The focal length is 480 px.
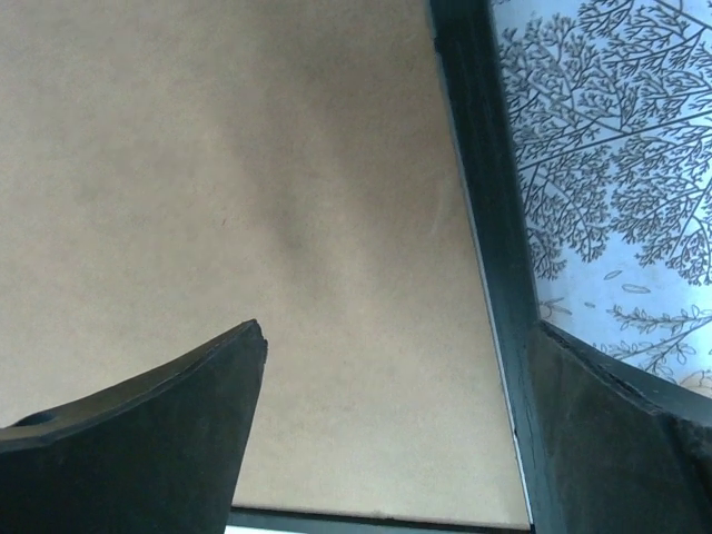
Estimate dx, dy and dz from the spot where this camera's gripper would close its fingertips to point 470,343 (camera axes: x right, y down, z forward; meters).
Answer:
(0.032, 0.009, 0.034)

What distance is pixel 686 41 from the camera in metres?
0.121

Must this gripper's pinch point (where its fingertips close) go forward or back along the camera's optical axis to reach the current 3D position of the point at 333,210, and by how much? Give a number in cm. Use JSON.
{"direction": "forward", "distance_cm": 2.6}

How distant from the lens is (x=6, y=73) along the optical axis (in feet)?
0.643

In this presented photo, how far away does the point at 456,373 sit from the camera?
0.628ft

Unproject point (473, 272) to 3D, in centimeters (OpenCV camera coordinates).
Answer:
(4.2, 0.2, 17.0)

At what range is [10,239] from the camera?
9.35 inches

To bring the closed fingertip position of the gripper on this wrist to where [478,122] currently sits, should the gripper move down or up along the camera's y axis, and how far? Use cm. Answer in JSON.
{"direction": "up", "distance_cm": 6.4}

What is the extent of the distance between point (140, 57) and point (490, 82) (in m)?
0.122

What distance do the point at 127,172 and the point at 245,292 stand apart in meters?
0.066

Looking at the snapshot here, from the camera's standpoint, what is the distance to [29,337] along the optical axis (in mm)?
270

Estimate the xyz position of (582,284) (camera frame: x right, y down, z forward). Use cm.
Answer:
(8.1, 0.6, 16.4)

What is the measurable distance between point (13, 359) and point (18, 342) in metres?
0.019

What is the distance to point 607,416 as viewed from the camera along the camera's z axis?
0.088 metres

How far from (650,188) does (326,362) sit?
14.1cm

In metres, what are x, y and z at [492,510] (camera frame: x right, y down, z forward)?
(0.066, 0.118, 0.225)

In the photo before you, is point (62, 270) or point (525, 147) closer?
point (525, 147)

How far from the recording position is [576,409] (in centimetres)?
10.4

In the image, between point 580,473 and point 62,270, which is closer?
point 580,473

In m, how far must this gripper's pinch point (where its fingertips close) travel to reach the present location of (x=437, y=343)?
0.045

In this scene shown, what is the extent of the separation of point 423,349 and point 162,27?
148mm

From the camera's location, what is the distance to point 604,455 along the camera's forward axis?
89 millimetres

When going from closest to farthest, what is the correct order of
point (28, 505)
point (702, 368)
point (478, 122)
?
point (28, 505) → point (478, 122) → point (702, 368)

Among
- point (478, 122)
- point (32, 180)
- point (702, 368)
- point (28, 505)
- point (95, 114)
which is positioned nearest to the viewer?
point (28, 505)

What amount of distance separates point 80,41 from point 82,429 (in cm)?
16.2

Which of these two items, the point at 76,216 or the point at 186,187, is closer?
the point at 186,187

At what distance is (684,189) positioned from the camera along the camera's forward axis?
13.9cm
